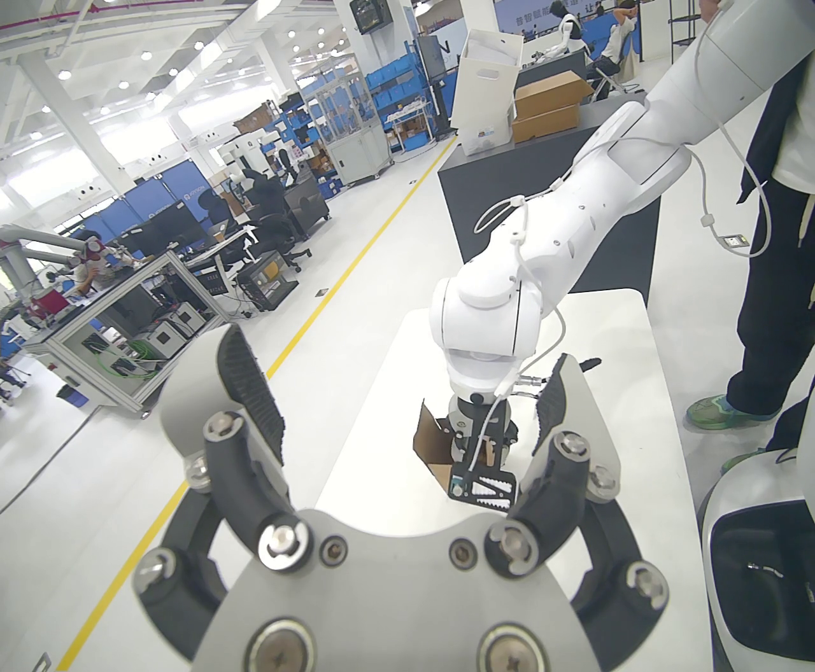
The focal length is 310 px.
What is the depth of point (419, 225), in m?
3.173
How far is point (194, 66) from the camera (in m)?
6.010
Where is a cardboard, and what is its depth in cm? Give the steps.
Position in the image: (564, 90)
Edges: (515, 106), (586, 82)
Size in the image = √((586 − 515)² + (106 − 82)²) = 75 px
Real size ≈ 22.1 cm
Distance from the camera = focal length × real size ÷ size in the image = 310 × 22.1 ÷ 75 = 91.3 cm
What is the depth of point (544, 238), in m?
0.303
